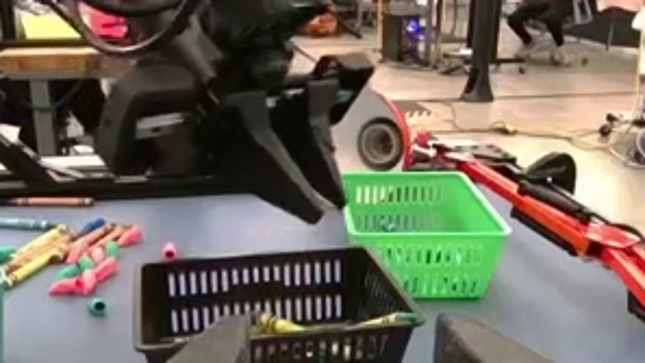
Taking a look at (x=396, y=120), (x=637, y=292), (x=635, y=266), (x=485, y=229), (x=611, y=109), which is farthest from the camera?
(x=611, y=109)

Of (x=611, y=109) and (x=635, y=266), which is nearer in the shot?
(x=635, y=266)

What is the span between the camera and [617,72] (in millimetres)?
5037

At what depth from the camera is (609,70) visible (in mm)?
5064

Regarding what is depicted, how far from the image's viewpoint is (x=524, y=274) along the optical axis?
568mm

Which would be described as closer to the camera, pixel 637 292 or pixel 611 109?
pixel 637 292

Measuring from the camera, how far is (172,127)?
1.214 ft

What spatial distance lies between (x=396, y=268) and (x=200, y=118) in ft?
0.660

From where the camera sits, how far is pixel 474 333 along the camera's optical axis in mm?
95

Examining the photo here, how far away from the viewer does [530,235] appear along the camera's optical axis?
0.655 m

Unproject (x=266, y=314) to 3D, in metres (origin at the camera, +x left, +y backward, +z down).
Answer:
(0.038, -0.462, 0.088)

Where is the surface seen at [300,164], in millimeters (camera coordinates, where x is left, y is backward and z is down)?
(13, -400, -9)

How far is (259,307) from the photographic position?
0.462m

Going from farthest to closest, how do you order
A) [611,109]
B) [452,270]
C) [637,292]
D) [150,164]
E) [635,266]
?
[611,109]
[452,270]
[635,266]
[637,292]
[150,164]

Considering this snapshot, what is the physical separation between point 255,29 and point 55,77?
1665 mm

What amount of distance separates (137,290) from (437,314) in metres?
0.215

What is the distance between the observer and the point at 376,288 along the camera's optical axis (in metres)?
0.440

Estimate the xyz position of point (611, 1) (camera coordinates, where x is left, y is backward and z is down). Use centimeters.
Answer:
(-176.4, -456.7, -109.5)

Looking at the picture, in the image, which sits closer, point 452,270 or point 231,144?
point 231,144

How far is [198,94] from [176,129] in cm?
2.2

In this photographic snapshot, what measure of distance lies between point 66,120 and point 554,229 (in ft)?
5.727

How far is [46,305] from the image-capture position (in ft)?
1.635

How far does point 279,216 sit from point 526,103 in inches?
172.08
